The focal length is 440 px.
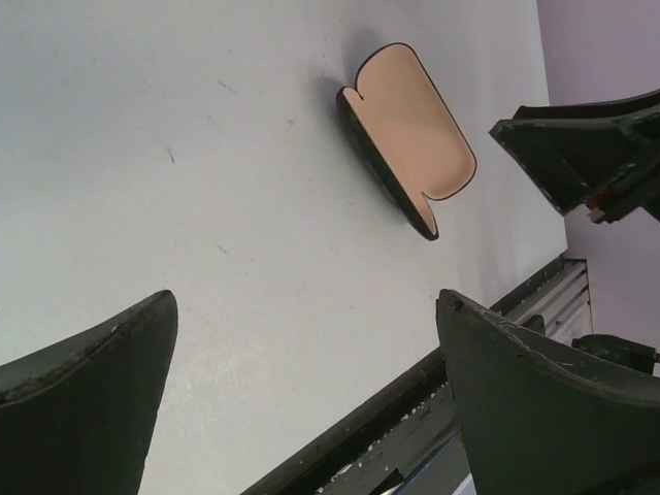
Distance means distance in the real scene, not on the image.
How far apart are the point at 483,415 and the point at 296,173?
264 mm

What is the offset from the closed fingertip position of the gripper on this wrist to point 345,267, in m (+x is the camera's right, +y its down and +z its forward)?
(0.022, -0.001, 0.234)

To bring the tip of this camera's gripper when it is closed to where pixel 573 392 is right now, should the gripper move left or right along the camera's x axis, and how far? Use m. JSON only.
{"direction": "right", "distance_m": 0.048}

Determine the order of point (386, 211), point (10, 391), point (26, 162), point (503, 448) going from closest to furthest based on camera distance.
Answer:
1. point (10, 391)
2. point (503, 448)
3. point (26, 162)
4. point (386, 211)

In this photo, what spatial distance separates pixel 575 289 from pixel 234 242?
650mm

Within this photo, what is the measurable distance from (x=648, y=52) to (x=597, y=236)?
0.918 feet

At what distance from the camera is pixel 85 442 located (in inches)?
3.37

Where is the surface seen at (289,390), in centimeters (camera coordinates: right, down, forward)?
(-3.2, 11.0, 33.8)

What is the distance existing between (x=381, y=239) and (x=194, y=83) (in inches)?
8.35

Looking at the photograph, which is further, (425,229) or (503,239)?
(503,239)

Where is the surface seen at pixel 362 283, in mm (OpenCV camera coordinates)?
(28, 32, 396)

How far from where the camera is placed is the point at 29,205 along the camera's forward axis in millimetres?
223

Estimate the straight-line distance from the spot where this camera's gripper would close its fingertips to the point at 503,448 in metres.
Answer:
0.073

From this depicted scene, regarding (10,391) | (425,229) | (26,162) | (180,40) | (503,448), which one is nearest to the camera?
(10,391)

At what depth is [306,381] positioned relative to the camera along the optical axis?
351mm

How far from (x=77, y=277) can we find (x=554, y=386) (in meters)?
0.239

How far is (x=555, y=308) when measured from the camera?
684mm

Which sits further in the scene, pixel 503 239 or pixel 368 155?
pixel 503 239

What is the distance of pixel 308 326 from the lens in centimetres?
35.2

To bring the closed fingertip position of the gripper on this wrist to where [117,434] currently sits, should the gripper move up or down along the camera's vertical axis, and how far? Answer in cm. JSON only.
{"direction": "down", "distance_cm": 2.5}

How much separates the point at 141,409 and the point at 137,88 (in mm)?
214

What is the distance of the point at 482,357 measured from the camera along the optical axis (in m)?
0.112

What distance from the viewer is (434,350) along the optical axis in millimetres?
475

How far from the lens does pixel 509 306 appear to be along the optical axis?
591 mm

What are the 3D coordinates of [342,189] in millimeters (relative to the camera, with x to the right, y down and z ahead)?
(11, -50, 382)

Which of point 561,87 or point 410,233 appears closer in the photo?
point 410,233

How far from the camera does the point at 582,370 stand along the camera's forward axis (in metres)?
0.082
